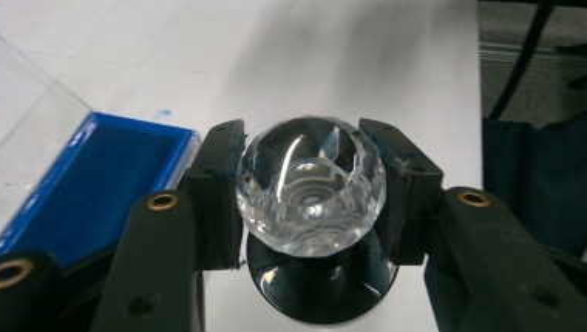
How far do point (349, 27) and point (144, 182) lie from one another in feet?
0.694

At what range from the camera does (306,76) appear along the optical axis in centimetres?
26.6

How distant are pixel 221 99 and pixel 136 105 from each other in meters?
0.069

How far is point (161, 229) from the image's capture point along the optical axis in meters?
0.067

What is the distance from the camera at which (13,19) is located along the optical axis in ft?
1.119

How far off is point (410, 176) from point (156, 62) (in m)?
0.271

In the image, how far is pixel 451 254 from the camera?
7.5 cm

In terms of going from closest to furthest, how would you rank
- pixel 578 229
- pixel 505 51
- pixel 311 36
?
1. pixel 578 229
2. pixel 311 36
3. pixel 505 51

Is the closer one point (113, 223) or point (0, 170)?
point (113, 223)

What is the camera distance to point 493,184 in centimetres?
26.3

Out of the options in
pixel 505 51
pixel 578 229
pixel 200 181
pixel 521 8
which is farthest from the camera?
pixel 521 8

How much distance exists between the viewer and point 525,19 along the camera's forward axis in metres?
1.219

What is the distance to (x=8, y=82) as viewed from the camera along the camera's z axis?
0.951ft

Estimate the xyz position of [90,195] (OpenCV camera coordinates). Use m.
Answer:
(-0.127, 0.018, 0.205)

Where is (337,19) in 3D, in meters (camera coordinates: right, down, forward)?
(0.039, -0.130, 0.300)

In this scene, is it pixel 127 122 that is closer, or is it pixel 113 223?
pixel 113 223

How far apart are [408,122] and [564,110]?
1.181 meters

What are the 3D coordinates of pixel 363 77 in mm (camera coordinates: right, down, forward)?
(54, -68, 260)

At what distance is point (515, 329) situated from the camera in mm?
49

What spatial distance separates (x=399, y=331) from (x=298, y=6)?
277 millimetres

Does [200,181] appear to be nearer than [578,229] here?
Yes

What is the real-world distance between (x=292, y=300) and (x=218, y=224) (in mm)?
33

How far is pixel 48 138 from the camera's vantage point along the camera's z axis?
25.2 centimetres
